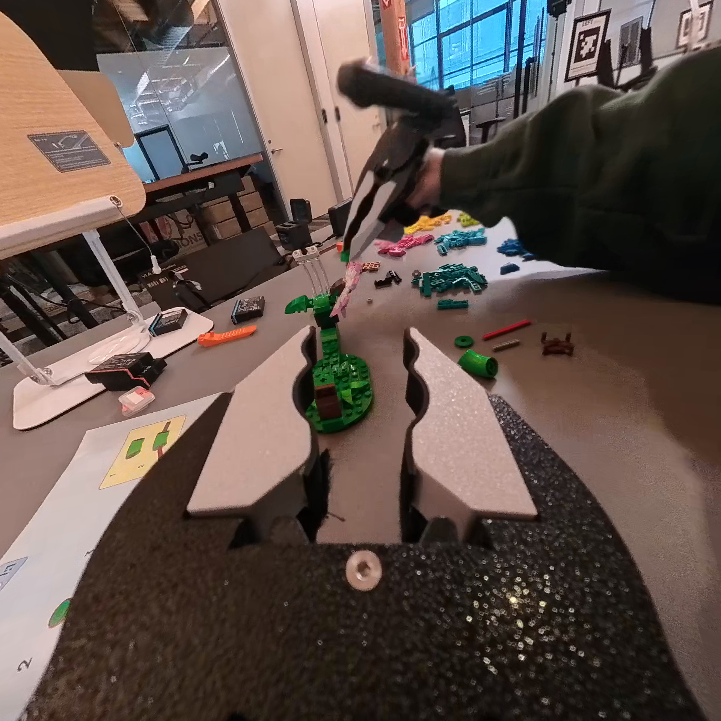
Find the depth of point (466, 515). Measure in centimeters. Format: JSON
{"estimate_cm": 6.3}
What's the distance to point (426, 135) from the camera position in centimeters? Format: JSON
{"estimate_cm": 30.6}
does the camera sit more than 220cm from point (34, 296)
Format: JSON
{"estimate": true}
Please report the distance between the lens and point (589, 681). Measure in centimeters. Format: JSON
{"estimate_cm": 3.9}
